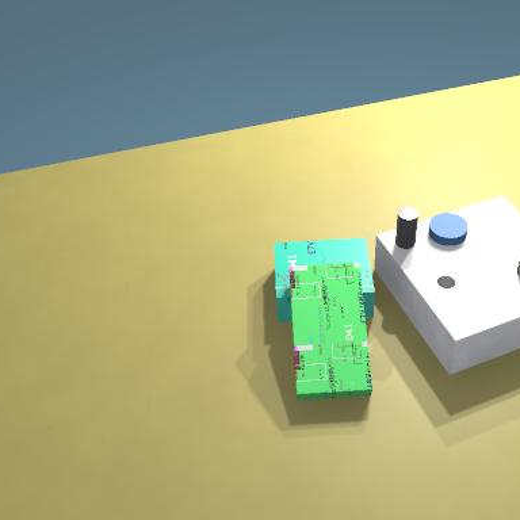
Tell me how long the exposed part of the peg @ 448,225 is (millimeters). 11
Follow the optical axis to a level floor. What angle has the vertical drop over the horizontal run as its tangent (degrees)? 44
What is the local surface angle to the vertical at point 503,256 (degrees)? 90
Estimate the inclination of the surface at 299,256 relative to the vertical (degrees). 90
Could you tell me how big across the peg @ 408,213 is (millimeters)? 21
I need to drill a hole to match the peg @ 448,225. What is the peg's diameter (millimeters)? 40
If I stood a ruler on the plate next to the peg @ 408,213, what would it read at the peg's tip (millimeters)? 40
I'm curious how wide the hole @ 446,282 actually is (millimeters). 18
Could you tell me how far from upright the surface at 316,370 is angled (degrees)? 69
